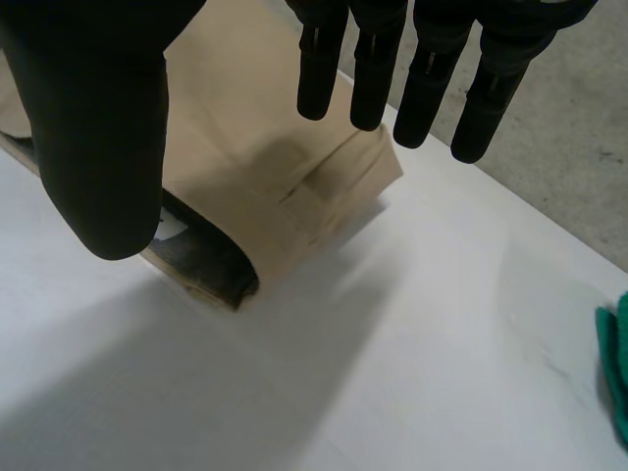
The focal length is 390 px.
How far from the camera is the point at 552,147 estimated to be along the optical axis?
1.755ft

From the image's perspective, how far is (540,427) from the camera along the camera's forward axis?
192mm

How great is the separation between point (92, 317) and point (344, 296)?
113 millimetres

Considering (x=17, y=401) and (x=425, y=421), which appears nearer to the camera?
(x=17, y=401)

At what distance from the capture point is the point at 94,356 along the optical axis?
121mm

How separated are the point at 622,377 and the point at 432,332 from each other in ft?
0.479

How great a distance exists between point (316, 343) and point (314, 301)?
0.94 inches

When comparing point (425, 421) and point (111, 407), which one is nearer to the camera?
point (111, 407)

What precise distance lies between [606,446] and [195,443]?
21.7 centimetres

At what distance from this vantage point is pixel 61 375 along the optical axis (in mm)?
113

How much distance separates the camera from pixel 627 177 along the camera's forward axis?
19.98 inches

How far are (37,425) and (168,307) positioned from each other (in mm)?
53

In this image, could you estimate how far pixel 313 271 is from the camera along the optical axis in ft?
0.657

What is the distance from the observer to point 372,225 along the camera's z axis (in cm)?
26.5

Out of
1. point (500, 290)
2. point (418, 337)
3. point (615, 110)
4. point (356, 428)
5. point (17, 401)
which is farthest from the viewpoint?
point (615, 110)

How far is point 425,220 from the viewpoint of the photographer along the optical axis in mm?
309

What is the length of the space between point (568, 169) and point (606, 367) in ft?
1.190

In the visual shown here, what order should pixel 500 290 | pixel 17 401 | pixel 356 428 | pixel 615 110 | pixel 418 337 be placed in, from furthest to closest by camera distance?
1. pixel 615 110
2. pixel 500 290
3. pixel 418 337
4. pixel 356 428
5. pixel 17 401

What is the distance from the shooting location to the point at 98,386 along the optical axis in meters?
0.115

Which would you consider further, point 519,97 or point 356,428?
point 519,97

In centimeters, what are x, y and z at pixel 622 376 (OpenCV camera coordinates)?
(20.0, 9.3, 24.6)

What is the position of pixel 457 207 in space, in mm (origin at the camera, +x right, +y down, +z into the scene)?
(139, -23, 366)

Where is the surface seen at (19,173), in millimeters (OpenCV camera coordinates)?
(-120, -24, 158)
